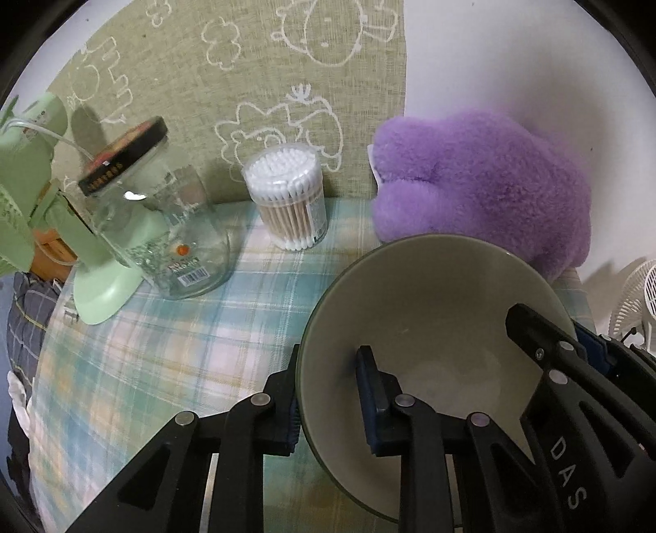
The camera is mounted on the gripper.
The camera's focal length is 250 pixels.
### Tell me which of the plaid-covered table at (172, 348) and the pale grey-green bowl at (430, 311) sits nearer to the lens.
Looks like the pale grey-green bowl.

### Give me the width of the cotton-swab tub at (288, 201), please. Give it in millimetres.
Roughly 51 mm.

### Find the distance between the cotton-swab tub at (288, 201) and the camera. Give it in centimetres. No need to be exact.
That's 17 cm.

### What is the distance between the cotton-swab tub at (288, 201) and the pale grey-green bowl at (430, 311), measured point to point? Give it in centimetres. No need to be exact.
That's roughly 12 cm.

